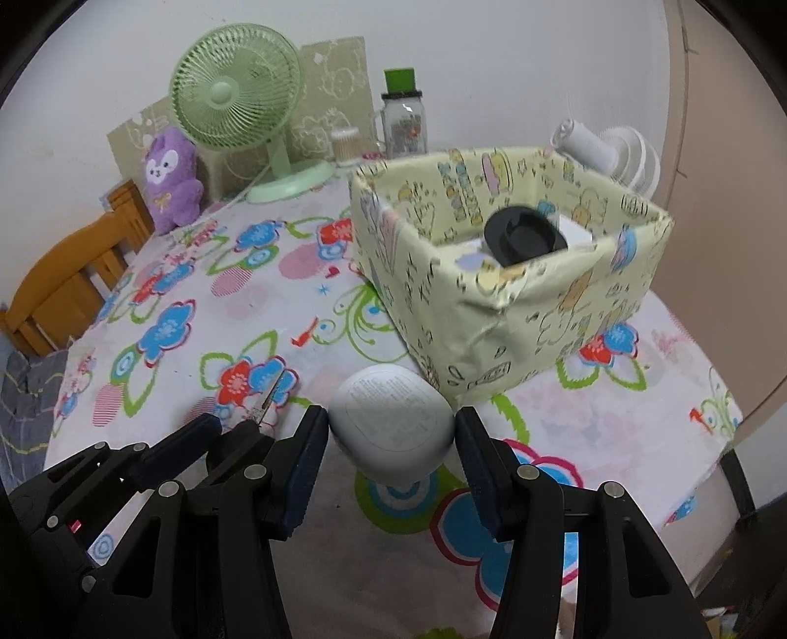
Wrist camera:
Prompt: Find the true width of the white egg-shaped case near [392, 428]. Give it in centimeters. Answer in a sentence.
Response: The white egg-shaped case near [392, 428] measures 5 centimeters across.

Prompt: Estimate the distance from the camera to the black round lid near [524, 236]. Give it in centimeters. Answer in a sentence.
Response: The z-distance from the camera to the black round lid near [524, 236] is 19 centimeters.

